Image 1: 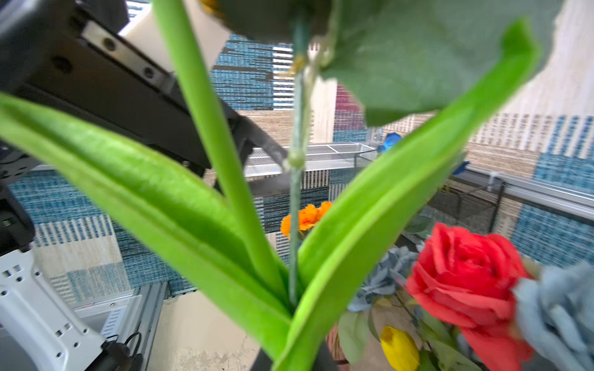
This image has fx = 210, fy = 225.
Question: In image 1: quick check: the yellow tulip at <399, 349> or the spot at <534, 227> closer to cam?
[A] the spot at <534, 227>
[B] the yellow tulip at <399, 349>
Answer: B

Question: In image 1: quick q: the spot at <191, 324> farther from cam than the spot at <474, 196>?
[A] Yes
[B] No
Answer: A

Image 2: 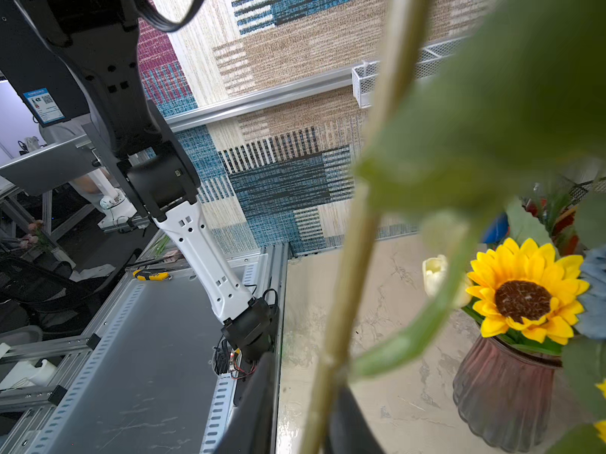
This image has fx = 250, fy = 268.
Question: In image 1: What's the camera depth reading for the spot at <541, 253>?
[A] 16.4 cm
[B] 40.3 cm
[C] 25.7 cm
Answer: B

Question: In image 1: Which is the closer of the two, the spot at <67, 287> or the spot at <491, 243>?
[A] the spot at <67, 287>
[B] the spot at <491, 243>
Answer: B

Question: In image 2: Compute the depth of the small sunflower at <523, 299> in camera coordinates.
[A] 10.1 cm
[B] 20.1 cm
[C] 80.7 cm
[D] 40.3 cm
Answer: B

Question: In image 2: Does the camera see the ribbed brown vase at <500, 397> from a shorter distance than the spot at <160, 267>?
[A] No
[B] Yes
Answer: B

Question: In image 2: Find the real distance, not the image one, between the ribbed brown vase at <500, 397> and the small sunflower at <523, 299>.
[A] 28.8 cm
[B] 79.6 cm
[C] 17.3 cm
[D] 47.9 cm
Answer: C

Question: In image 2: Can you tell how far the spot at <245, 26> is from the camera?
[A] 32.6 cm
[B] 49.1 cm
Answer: B

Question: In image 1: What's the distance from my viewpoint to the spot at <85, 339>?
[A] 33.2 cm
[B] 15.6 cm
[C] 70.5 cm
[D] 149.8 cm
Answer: A

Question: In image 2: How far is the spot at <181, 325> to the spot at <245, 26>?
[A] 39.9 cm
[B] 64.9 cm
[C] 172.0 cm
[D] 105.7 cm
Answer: B

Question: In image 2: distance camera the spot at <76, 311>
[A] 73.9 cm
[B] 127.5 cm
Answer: B

